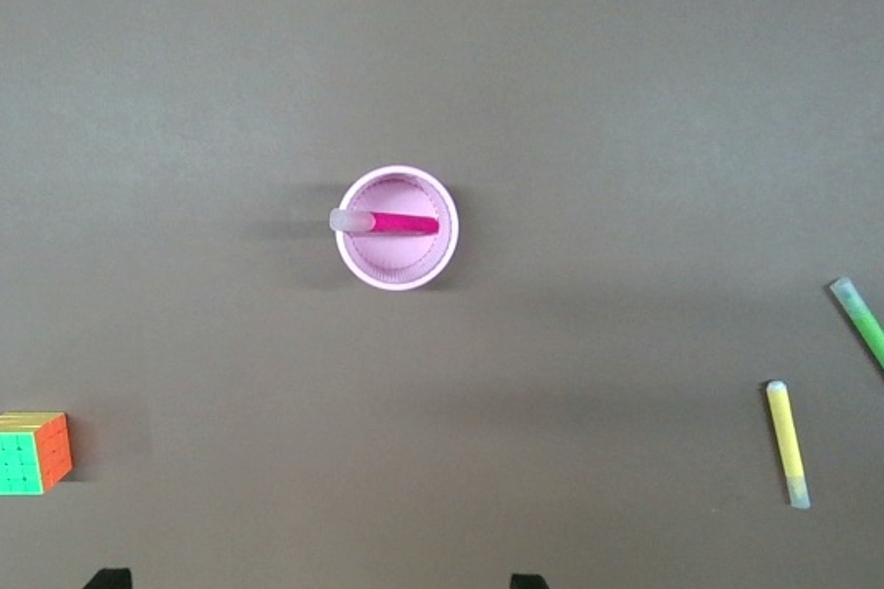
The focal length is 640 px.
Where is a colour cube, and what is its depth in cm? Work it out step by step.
Pixel: (20, 452)
Opposite edges: (21, 413), (21, 494)
Size in the image = 494 - 413 = 81 px
True size: about 7.5 cm
Depth = focal length * true size / size in the image = 640 * 7.5 / 81 = 59.3 cm
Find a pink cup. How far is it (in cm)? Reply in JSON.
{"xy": [401, 254], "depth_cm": 56.4}
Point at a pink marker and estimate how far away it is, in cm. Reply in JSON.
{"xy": [347, 221], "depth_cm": 45.8}
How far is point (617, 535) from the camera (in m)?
0.63
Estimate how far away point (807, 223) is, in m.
0.55
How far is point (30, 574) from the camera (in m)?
0.66
